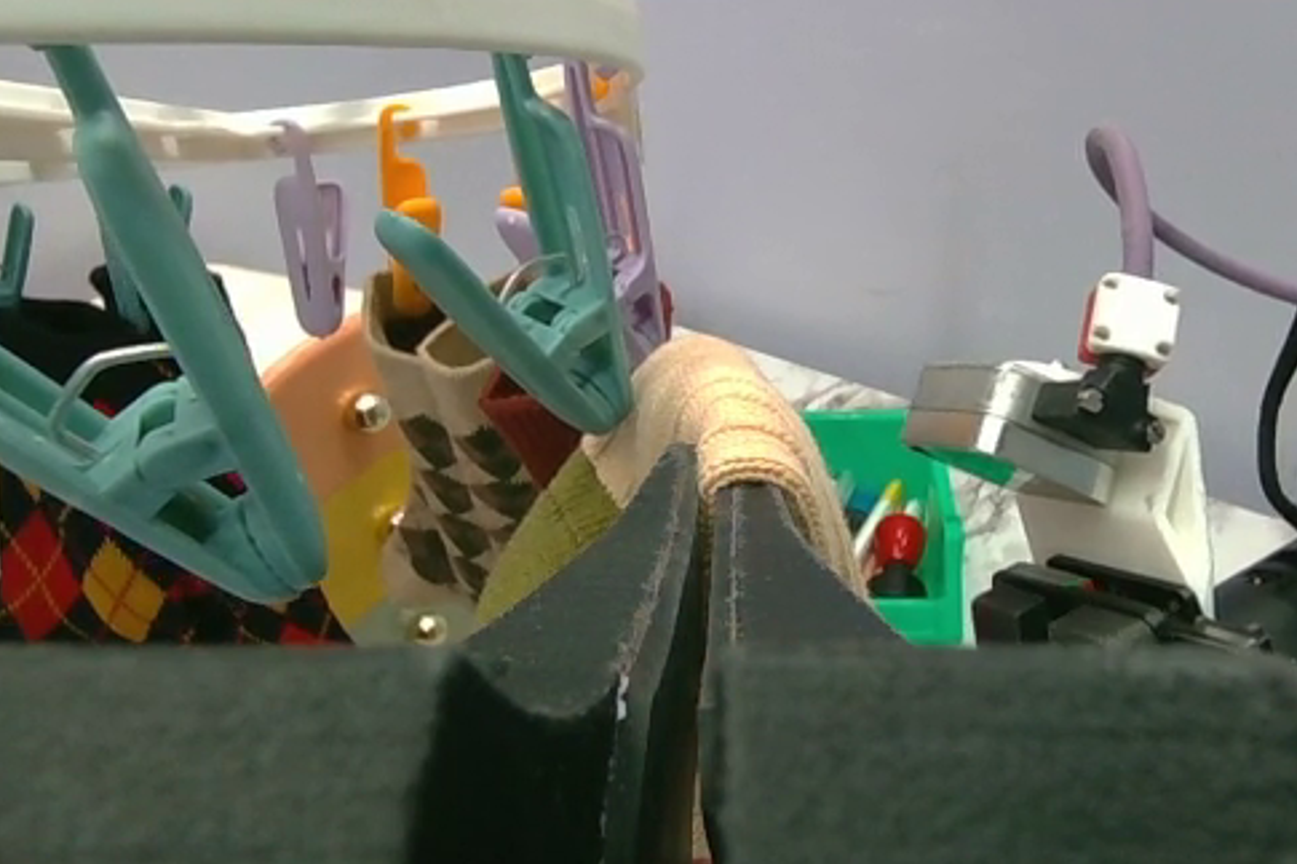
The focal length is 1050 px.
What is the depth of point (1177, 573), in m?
0.239
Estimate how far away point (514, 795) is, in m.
0.045
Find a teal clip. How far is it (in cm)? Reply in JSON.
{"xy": [552, 335], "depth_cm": 16.6}
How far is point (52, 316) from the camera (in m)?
0.388
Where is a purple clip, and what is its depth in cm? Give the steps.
Pixel: (308, 204)
Opposite edges: (308, 140), (308, 333)
Size in pixels = 333 - 140 = 193 px
Physical size ≈ 7.0 cm
Distance = focal length · physical size / size in pixels = 1050 · 7.0 / 193 = 38.1 cm
